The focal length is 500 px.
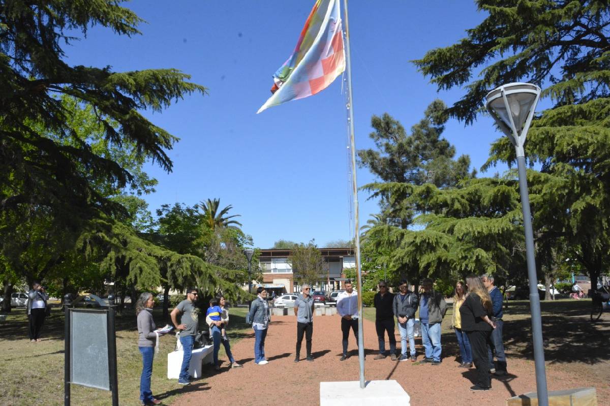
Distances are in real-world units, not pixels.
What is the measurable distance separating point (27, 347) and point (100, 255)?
12.6ft

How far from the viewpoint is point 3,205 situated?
48.1 feet

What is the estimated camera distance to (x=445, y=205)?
10078 mm

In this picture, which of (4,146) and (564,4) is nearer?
(564,4)

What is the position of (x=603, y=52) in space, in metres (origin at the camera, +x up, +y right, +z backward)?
(2.90, 5.74, -9.66)

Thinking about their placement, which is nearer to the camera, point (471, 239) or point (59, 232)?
point (471, 239)

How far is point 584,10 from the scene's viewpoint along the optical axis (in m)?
9.24

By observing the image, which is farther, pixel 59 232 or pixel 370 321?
pixel 370 321

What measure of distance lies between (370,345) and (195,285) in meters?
6.28

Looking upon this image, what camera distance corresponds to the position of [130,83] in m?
14.6

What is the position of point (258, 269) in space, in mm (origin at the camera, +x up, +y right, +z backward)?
(-7170, -5008, -54031)

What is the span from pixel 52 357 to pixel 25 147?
11505 mm

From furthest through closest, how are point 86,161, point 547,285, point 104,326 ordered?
point 547,285 → point 86,161 → point 104,326

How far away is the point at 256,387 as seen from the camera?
8.88 meters

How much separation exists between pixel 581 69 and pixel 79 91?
1293 cm

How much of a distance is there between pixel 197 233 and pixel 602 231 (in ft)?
66.7

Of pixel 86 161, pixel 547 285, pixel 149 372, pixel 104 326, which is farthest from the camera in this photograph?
pixel 547 285

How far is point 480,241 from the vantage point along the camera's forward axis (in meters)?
8.84

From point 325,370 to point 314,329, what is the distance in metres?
10.4

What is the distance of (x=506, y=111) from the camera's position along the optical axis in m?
5.57

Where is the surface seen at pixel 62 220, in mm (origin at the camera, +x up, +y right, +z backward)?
(-461, -6456, -13375)

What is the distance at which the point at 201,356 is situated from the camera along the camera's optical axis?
33.8ft

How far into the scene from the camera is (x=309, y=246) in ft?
201
